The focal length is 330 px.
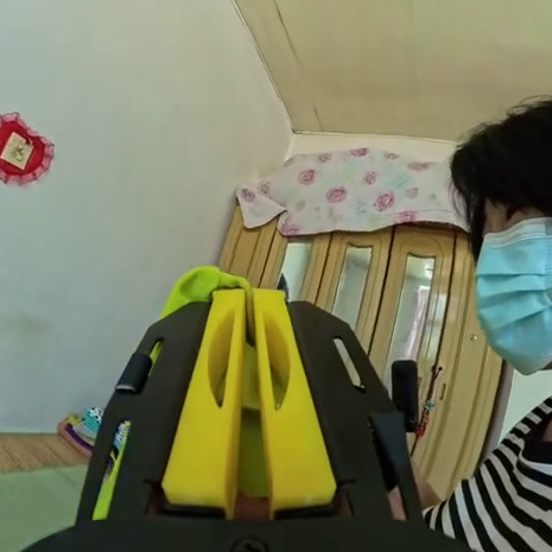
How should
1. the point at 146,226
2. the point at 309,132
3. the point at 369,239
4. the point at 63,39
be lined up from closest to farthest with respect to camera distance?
the point at 63,39 → the point at 146,226 → the point at 369,239 → the point at 309,132

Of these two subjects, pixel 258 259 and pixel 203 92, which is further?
pixel 258 259

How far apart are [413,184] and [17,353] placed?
220.9 centimetres

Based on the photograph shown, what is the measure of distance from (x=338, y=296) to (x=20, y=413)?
5.779 feet

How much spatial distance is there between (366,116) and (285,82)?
69.8 cm

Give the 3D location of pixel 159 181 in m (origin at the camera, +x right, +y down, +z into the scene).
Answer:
(-0.588, -0.495, 1.620)

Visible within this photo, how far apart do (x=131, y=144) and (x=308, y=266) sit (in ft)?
4.062

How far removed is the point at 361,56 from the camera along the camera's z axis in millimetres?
2045

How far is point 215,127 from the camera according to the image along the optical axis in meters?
1.946

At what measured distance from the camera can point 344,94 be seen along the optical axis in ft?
7.855

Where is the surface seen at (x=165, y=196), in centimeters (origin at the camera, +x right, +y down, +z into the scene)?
(-57.4, -42.6, 168.0)

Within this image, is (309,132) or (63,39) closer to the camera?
(63,39)

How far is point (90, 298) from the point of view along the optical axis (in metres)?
1.334

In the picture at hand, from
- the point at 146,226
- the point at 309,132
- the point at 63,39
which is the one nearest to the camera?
the point at 63,39

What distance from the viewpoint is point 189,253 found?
194.6cm

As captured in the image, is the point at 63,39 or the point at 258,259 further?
the point at 258,259

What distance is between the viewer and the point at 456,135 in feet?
7.771

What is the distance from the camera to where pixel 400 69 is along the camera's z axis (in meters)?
2.040

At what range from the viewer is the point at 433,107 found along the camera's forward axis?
2.231 m

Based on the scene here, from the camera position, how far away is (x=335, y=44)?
201.2 cm

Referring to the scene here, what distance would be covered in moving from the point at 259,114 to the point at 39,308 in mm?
2009

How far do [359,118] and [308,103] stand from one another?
1.411ft

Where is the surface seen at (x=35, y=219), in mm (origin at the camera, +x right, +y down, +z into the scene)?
(-887, -230, 1038)
